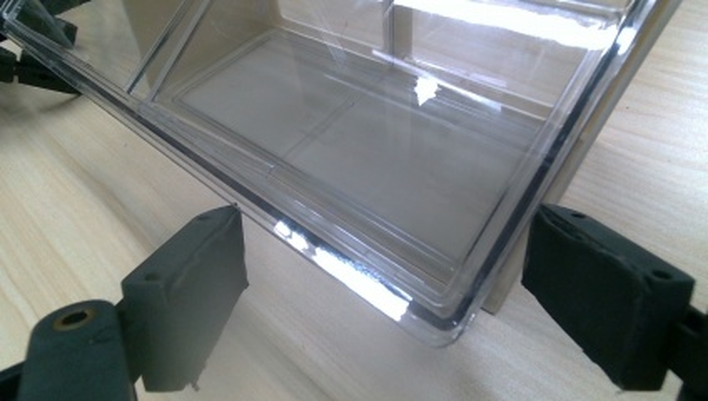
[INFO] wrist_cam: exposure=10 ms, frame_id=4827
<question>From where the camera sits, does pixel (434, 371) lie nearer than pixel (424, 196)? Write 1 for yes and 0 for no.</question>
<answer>1</answer>
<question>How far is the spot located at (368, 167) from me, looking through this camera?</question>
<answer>208 millimetres</answer>
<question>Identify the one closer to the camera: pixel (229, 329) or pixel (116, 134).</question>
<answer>Pixel (229, 329)</answer>
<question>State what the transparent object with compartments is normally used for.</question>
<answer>It is normally used for storing and organizing small items.</answer>
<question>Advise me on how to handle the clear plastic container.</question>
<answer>Grip the rim gently to avoid scratches or cracks.</answer>
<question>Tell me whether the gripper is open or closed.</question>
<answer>The gripper is open, with a wide gap between its two fingers.</answer>
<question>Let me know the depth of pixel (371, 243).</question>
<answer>179 millimetres</answer>
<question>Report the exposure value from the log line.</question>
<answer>10 ms</answer>
